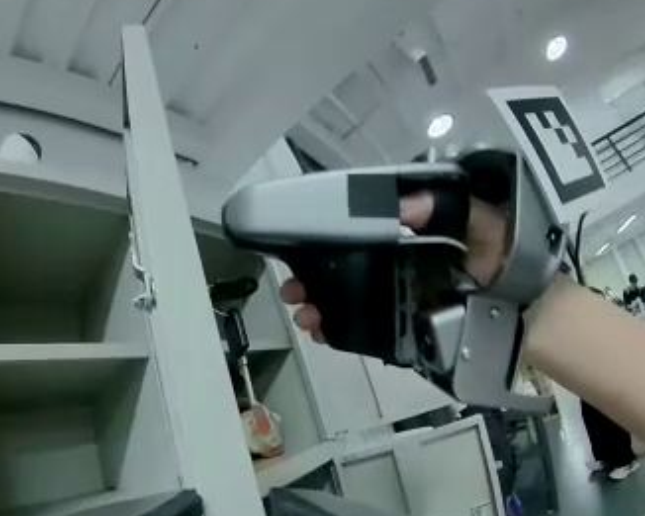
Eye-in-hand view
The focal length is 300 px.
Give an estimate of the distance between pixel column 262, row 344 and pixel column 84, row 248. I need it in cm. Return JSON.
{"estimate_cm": 38.0}
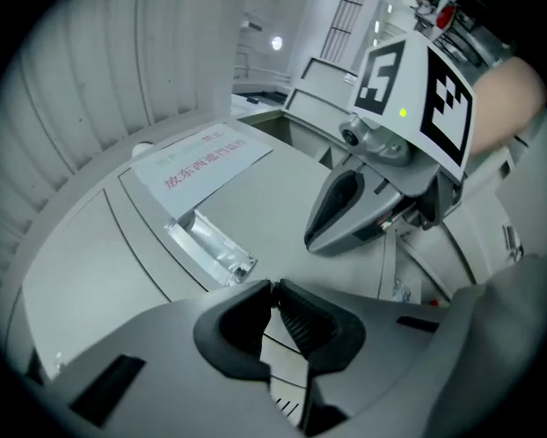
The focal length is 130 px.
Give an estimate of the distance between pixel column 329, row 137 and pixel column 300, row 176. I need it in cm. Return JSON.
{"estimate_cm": 34.6}
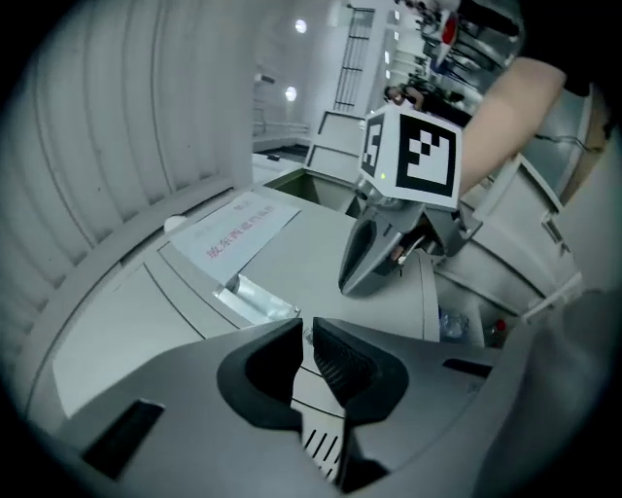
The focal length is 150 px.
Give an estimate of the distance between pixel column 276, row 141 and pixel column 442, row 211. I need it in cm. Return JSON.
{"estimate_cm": 552.3}
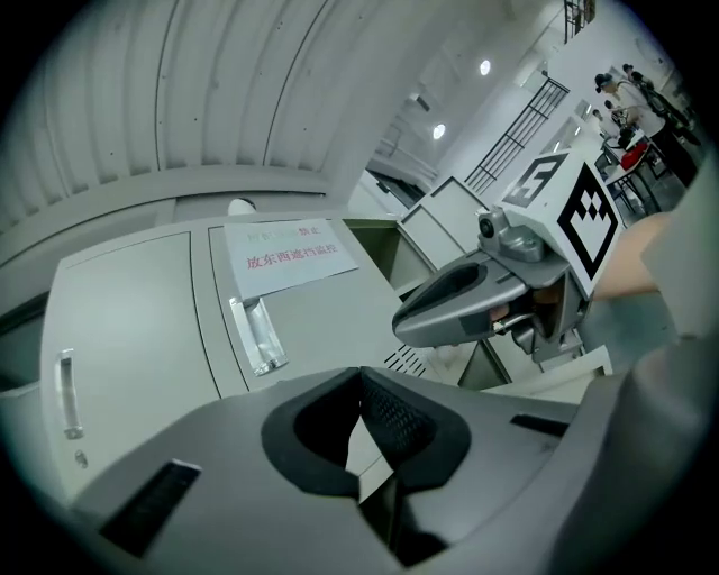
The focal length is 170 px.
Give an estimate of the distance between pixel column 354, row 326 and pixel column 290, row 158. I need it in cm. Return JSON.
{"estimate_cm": 147.5}
